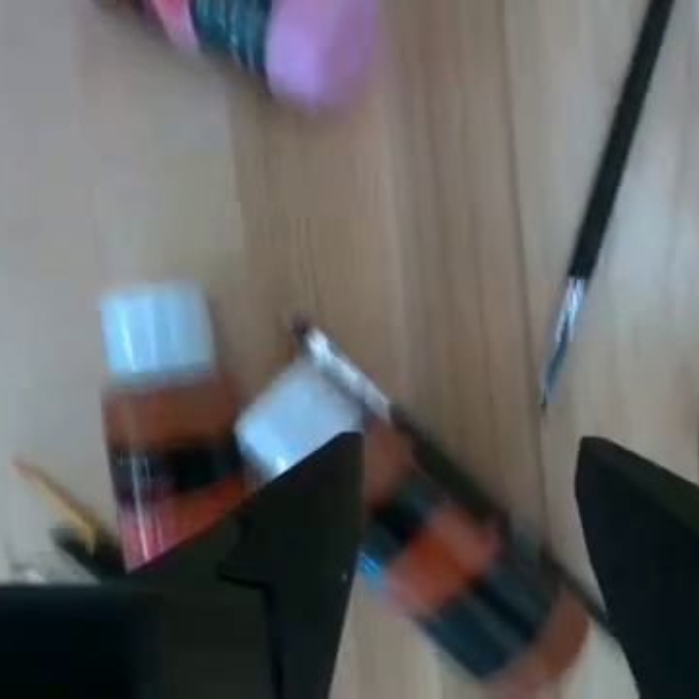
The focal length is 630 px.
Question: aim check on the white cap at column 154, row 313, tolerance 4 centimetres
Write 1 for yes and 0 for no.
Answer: 0

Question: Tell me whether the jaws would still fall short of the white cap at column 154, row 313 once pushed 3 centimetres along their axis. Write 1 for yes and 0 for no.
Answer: 1

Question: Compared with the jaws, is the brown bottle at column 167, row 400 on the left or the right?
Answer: left

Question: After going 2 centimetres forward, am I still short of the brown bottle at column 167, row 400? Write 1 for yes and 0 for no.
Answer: 1

